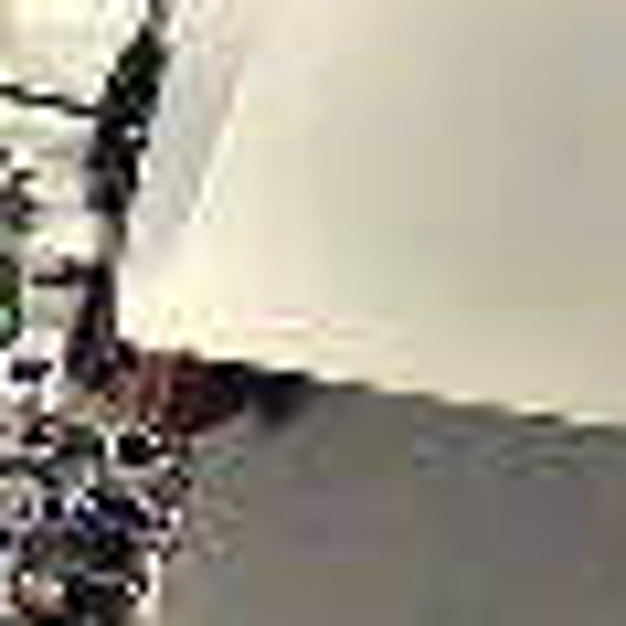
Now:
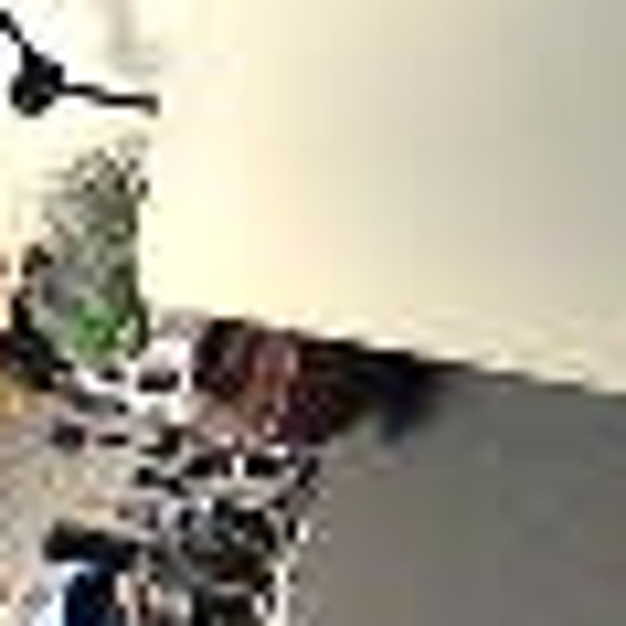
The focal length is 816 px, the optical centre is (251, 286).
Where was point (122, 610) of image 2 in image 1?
out of view
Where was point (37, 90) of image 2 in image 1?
out of view
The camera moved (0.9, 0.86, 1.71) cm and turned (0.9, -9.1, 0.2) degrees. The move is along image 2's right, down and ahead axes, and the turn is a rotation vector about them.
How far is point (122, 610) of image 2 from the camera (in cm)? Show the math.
In image 1: out of view, so can't triangulate
Depth ≈ 440.1 cm
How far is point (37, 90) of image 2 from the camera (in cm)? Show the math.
In image 1: out of view, so can't triangulate
Depth ≈ 118.8 cm
